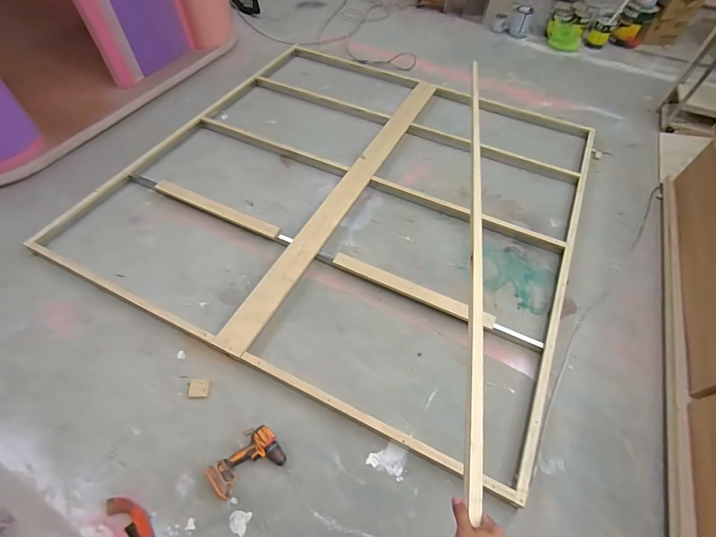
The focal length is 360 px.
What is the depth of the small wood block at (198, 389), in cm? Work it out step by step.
Edge pixels: (188, 388), (209, 388)
Actual span ≈ 8.5 cm
Span in the image = 209 − 188 = 21 px
Depth = focal length × actual span ÷ span in the image = 360 × 8.5 ÷ 21 = 145.7 cm
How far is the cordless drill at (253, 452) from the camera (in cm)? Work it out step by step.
Edge pixels: (210, 483), (278, 441)
Actual span ≈ 27.5 cm
Span in the image = √((278 − 210)² + (483 − 441)²) = 80 px
Depth = focal length × actual span ÷ span in the image = 360 × 27.5 ÷ 80 = 123.8 cm
